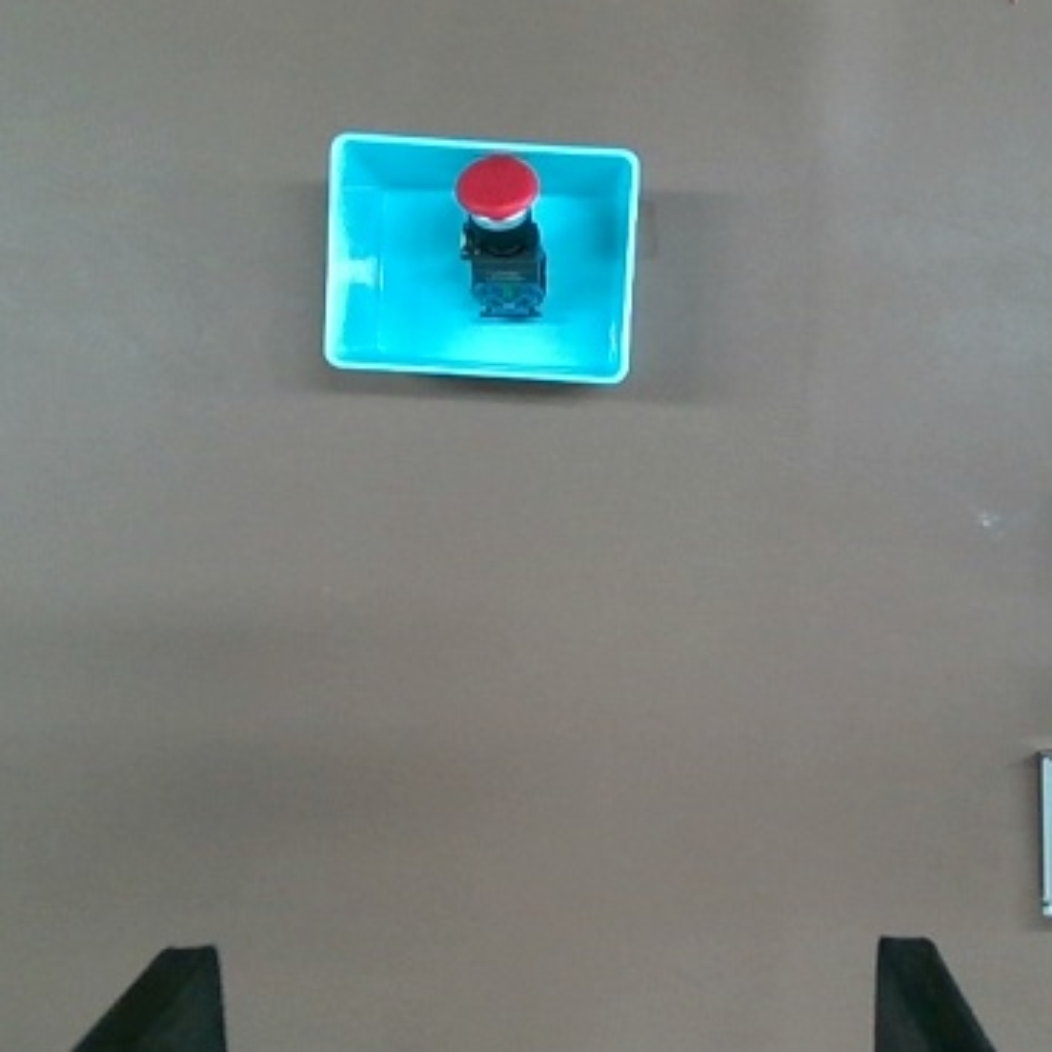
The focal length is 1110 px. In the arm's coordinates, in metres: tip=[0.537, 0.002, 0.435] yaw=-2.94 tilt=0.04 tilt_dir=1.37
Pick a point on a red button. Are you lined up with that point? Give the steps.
Red button: at (498, 187)
Spot straight below the gripper: (620, 565)
Error right in the image ≈ -0.047 m
Error up in the image ≈ 0.182 m
Image right, in the arm's axes = (cos(yaw), sin(yaw)) = (cos(-2.94), sin(-2.94)) = (-0.980, -0.200)
Image up, in the arm's axes = (-sin(yaw), cos(yaw)) = (0.200, -0.980)
Move = error right * image right + error up * image up = -0.047 * (-0.980, -0.200) + 0.182 * (0.200, -0.980) = (0.082, -0.169) m
New position = tip + move = (0.537, 0.002) + (0.082, -0.169) = (0.619, -0.167) m
Length of the move = sqrt(0.082^2 + (-0.169)^2) = 0.188 m
Lined up (within 0.02 m)? 0.188 >= 0.02, so no
